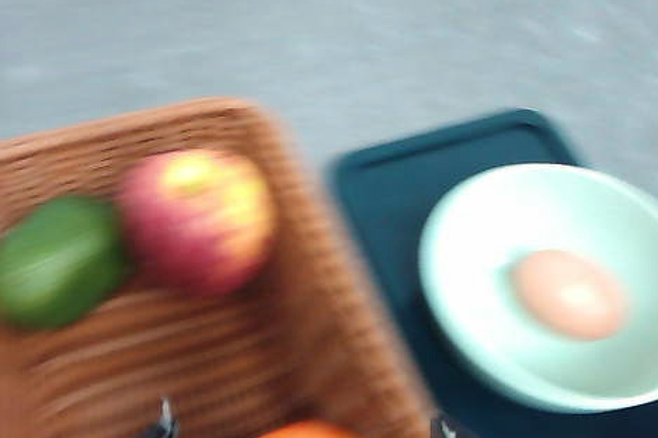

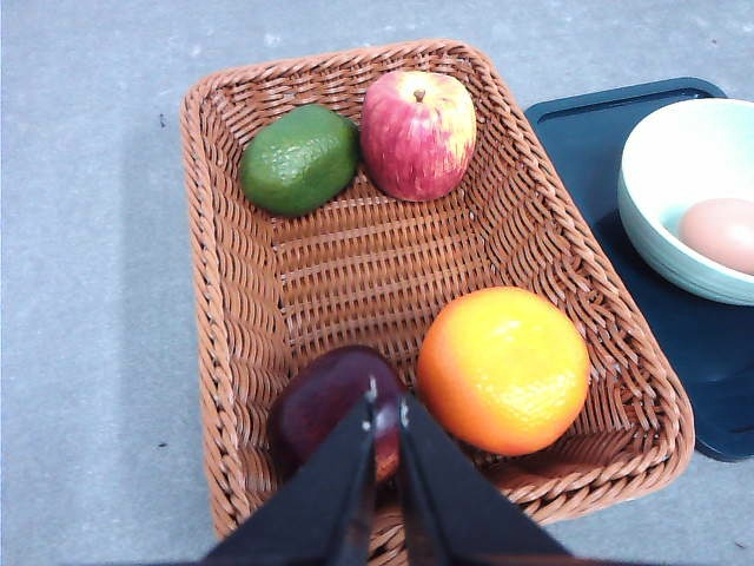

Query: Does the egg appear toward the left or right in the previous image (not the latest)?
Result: right
